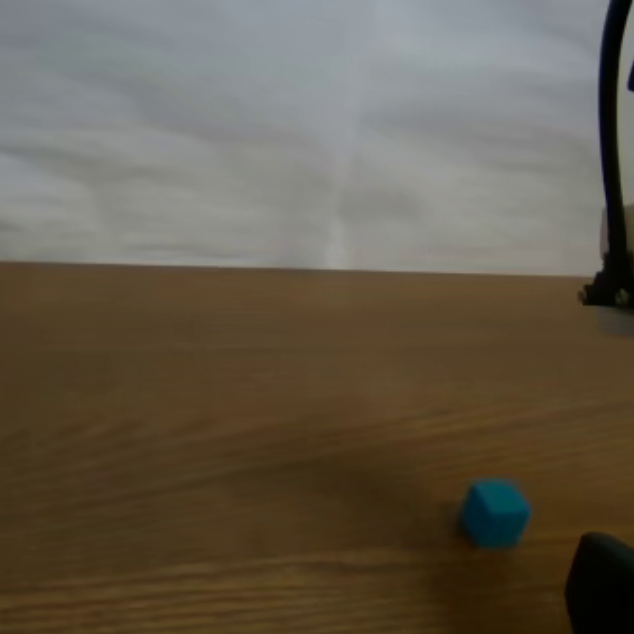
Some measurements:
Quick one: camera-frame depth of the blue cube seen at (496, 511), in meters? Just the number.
0.34
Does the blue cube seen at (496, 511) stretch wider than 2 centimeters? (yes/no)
Yes.
